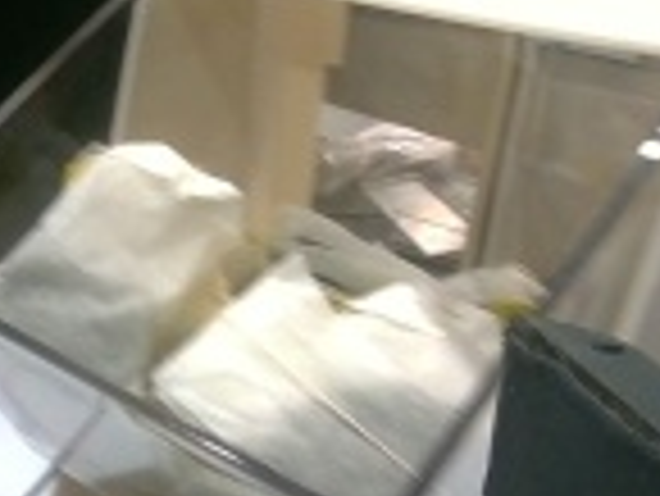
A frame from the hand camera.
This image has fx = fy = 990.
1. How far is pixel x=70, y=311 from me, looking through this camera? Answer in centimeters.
19.1 centimetres.
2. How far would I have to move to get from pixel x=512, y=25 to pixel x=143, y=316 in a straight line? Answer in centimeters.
8.9 centimetres.
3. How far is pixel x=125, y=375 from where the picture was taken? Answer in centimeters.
19.2 centimetres.
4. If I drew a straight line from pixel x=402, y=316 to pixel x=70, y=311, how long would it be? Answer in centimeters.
6.7 centimetres.
